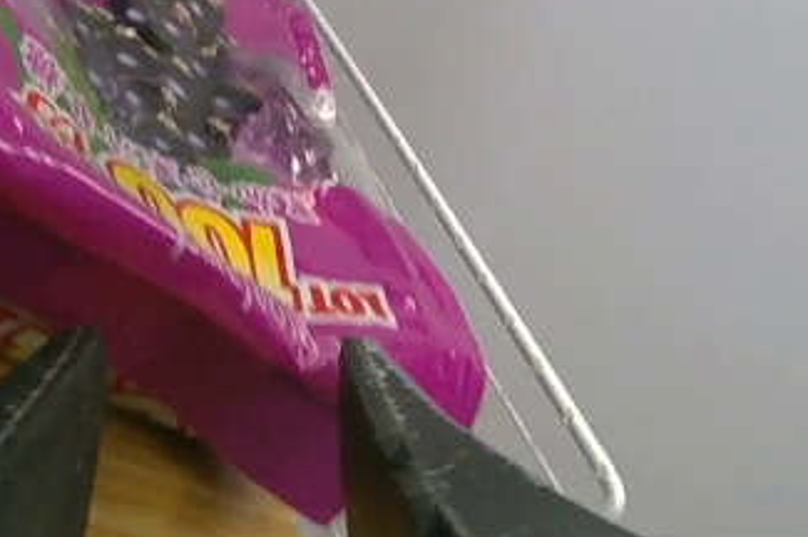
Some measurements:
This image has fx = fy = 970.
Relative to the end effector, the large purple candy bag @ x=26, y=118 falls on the left.
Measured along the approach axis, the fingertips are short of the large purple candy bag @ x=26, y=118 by 1.7 centimeters.
